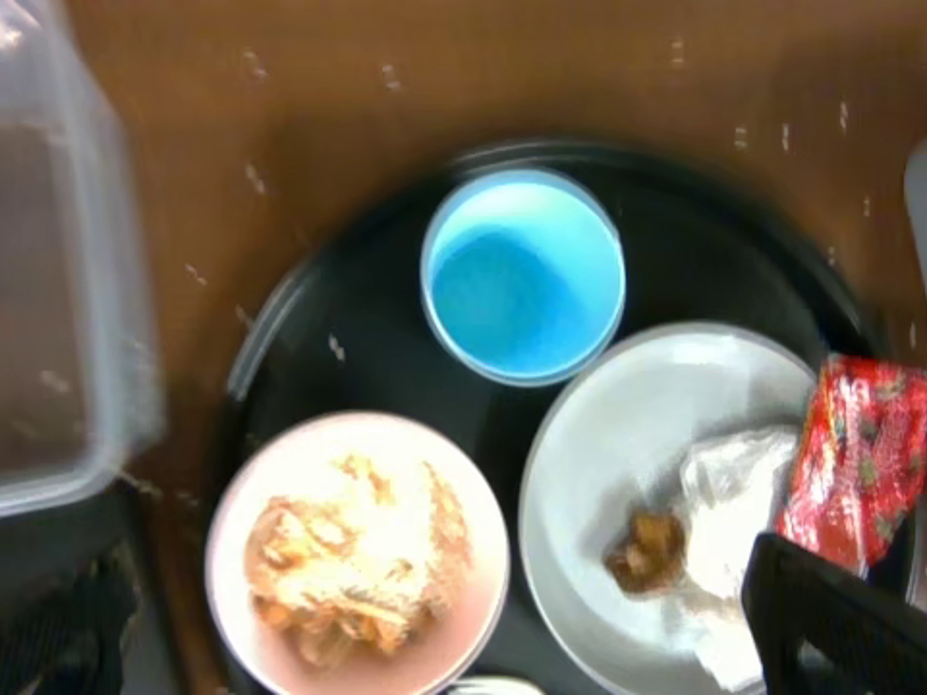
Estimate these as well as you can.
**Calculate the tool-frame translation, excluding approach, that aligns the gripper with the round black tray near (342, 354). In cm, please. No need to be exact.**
The alignment correction needed for the round black tray near (342, 354) in the gripper's frame is 5 centimeters to the left and 7 centimeters down.

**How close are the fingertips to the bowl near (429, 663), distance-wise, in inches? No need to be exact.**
The fingertips are 8 inches from the bowl near (429, 663).

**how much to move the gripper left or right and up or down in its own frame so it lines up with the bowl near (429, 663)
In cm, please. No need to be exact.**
Aligning the claw with the bowl near (429, 663) in the gripper's own frame takes 1 centimeter to the left and 17 centimeters down.

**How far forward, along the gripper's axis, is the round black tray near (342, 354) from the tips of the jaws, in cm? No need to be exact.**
The round black tray near (342, 354) is 20 centimeters ahead.

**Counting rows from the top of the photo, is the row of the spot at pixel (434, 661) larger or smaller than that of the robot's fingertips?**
The row number is larger for the spot at pixel (434, 661).

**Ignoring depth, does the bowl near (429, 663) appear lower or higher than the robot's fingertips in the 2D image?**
In the 2D image, the bowl near (429, 663) appears lower than the robot's fingertips.

